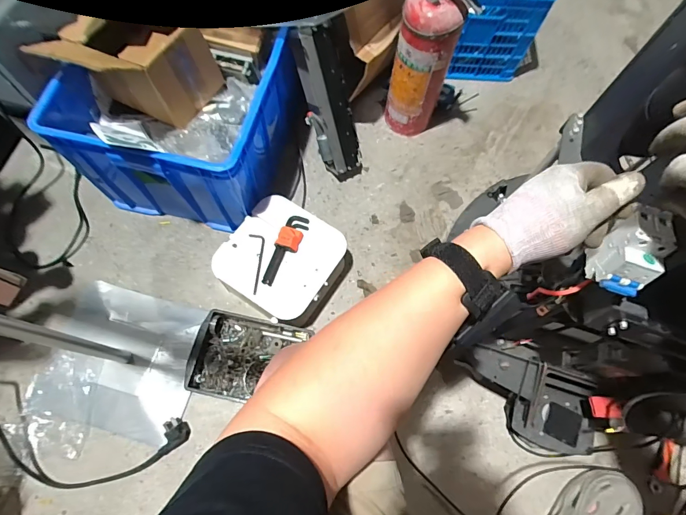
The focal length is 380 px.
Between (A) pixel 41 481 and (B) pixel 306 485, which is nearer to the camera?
(B) pixel 306 485

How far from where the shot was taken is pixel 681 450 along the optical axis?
2.668ft

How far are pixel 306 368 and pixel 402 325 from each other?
0.262ft

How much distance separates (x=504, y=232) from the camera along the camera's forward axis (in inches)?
12.49

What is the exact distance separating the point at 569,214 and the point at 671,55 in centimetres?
31.5

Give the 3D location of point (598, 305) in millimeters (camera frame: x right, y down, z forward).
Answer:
(310, 59, 460)

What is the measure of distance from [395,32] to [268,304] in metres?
0.710

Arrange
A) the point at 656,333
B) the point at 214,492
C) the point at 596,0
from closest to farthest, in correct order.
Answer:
the point at 214,492 → the point at 656,333 → the point at 596,0

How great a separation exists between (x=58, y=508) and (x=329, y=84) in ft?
3.479

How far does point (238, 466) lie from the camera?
231mm

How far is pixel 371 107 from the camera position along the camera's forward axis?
44.54 inches

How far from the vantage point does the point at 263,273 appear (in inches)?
32.68

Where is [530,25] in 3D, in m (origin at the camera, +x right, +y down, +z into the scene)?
(0.512, -0.633, 1.038)

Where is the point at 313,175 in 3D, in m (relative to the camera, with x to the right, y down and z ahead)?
(-0.083, -0.228, 1.057)

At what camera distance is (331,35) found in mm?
833

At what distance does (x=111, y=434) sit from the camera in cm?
82.8

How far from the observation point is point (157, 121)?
873mm

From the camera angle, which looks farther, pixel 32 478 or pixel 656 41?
pixel 32 478

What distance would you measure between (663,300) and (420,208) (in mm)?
644

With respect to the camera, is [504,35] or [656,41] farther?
[504,35]

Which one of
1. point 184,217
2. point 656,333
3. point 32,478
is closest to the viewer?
point 656,333

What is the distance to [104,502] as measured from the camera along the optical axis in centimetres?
78.9

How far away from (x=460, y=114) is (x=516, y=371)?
2.473 ft
